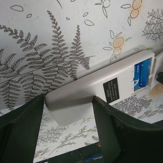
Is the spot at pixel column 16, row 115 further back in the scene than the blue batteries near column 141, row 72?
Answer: No.
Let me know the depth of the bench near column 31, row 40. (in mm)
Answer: 109 mm.
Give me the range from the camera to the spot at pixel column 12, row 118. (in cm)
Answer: 7.9 cm.
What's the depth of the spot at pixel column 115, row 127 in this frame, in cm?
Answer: 7.9 cm.
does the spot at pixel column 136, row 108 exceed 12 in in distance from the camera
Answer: No.
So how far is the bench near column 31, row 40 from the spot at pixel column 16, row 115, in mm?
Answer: 62 mm.
